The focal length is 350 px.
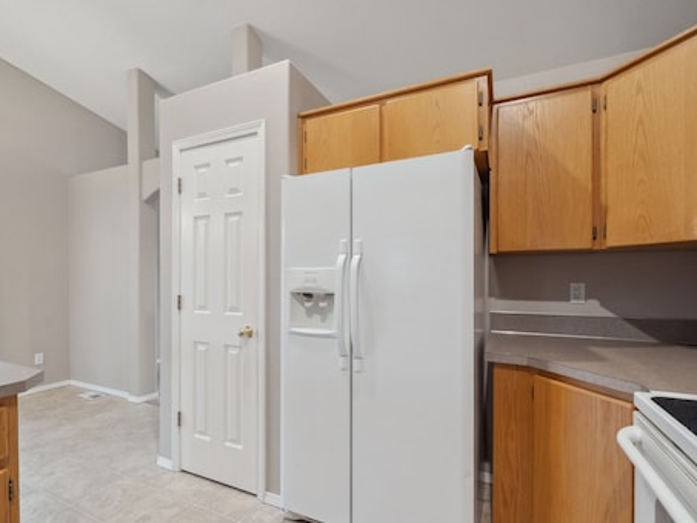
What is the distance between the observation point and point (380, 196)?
64.3 inches

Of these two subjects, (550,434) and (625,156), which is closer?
(550,434)

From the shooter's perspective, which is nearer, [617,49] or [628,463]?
[628,463]

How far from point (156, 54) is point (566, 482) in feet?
14.1

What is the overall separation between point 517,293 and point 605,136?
0.95 m

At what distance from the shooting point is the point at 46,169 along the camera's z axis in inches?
160

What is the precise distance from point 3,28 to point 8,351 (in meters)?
3.20

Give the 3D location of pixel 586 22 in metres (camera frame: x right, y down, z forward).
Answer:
(1.28, -1.28, 2.04)

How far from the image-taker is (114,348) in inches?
151

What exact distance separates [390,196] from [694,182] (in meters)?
1.20

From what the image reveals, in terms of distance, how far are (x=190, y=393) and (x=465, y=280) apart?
6.27 ft

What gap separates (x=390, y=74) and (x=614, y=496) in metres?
2.65

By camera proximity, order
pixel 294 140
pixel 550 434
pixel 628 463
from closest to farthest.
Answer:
pixel 628 463, pixel 550 434, pixel 294 140

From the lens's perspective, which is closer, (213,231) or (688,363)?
(688,363)

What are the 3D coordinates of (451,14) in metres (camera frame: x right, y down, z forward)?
(0.59, -1.42, 2.18)

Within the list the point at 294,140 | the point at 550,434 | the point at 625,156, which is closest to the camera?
the point at 550,434

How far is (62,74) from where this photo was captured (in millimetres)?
3960

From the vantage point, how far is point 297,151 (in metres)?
2.10

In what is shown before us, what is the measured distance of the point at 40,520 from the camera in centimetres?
177

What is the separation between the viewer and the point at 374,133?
1942mm

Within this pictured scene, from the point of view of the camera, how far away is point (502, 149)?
6.53 ft

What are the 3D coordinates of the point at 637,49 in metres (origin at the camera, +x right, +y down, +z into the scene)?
(1.62, -1.17, 2.11)

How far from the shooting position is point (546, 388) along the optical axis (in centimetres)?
146
